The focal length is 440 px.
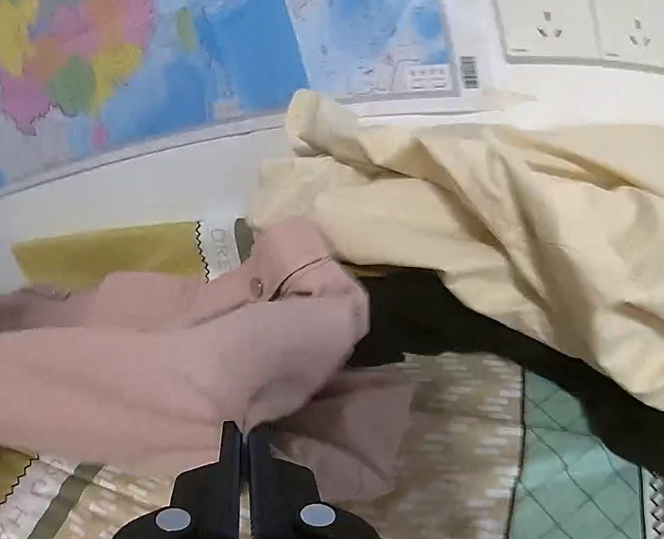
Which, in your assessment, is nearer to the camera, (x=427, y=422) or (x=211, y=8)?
(x=427, y=422)

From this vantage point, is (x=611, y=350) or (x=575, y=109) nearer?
(x=611, y=350)

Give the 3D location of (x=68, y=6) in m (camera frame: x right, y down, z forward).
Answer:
(-0.277, -0.321, 0.374)

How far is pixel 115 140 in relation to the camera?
1.538ft

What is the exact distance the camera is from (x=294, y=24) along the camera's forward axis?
0.35 meters

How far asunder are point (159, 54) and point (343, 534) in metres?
0.46

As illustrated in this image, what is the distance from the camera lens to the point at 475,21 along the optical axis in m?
0.31

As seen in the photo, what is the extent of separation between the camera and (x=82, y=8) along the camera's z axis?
374 mm

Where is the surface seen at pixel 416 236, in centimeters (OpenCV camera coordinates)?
(5.1, -2.0, 26.0)

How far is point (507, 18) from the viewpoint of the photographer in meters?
0.30

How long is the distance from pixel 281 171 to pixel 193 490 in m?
0.29

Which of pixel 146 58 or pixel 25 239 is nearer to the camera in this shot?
pixel 146 58

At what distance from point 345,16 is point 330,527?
0.38 m

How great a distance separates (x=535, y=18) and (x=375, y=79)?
0.514ft

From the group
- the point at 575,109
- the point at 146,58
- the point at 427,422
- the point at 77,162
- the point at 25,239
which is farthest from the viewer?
the point at 25,239

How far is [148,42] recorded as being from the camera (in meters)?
0.39

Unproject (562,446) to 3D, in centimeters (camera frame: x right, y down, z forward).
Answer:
(13.8, 9.4, 21.4)

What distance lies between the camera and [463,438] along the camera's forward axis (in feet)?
0.78

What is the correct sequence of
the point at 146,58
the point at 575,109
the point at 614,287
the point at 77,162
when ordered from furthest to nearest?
the point at 77,162 > the point at 146,58 > the point at 575,109 > the point at 614,287

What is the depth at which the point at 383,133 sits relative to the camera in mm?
277

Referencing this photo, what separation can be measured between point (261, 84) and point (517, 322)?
0.31 m

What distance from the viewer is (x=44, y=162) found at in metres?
0.52

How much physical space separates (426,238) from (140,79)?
358 millimetres
